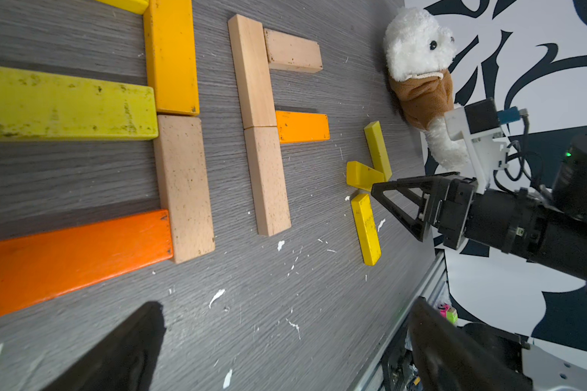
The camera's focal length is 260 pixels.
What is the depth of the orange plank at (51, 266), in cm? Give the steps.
Actual size: about 2.8 cm
Edge pixels: (44, 232), (58, 295)
Size in pixels = sqrt((58 - 44)^2 + (295 - 232)^2) = 65 px
Distance from the camera = focal length * actual size / size in pixels = 260 * 2.8 / 65 = 11.2 cm
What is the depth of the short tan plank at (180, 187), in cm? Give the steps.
Actual size: about 3.1 cm
Edge pixels: (159, 190), (208, 184)
Size in pixels = sqrt((208 - 159)^2 + (190 - 184)^2) = 49 px
Distance from the camera = focal length * actual size / size in pixels = 260 * 3.1 / 49 = 16.4 cm
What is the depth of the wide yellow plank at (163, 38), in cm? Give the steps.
Actual size: about 3.2 cm
Edge pixels: (145, 40), (193, 37)
Size in pixels = sqrt((193 - 145)^2 + (40 - 37)^2) = 48 px
Distance from the camera = focal length * actual size / size in pixels = 260 * 3.2 / 48 = 17.3 cm
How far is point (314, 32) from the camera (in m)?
0.324
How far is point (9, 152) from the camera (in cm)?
12.2
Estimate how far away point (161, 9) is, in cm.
16.6
